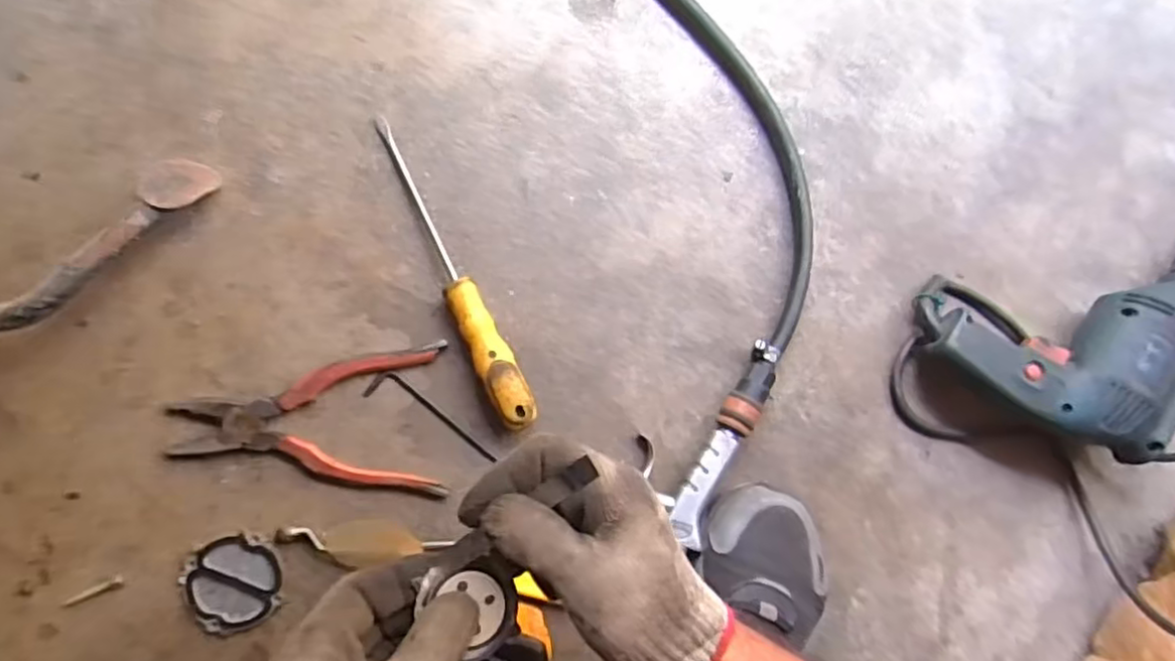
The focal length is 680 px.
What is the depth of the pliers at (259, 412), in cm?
47.3
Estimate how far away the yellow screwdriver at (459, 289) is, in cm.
48.5
